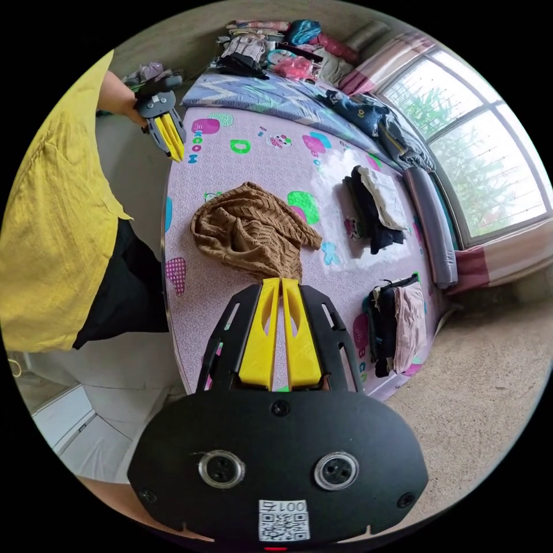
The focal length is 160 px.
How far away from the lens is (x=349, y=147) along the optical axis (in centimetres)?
80.9

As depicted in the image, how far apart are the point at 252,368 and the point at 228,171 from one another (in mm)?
644

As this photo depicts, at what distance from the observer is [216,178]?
18.94 inches

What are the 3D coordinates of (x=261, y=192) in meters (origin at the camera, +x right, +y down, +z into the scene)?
(-0.053, -0.281, 0.465)

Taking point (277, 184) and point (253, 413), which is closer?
point (253, 413)

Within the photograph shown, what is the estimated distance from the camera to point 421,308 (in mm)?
575

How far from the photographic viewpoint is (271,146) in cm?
58.6

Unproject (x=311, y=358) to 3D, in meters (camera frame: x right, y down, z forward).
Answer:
(0.015, 0.034, 0.066)

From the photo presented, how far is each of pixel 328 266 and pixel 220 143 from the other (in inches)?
26.64

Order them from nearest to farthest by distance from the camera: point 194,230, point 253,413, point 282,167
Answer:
point 253,413
point 194,230
point 282,167

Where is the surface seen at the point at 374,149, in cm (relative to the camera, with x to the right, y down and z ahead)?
(74.2, -101.7, 86.8)

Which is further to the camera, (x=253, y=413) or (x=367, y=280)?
(x=367, y=280)

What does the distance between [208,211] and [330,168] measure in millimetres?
655

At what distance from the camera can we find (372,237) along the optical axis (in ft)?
2.046

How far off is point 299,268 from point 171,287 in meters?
0.401

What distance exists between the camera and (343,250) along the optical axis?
25.11 inches

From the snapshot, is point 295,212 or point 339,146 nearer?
point 295,212

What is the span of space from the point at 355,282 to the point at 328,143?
0.831m

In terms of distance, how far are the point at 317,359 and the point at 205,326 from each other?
43.7 cm

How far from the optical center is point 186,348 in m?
0.400

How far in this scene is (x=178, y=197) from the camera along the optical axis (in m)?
0.432

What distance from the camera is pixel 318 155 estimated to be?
0.684 metres

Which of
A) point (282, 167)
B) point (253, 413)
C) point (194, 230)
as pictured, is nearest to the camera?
point (253, 413)
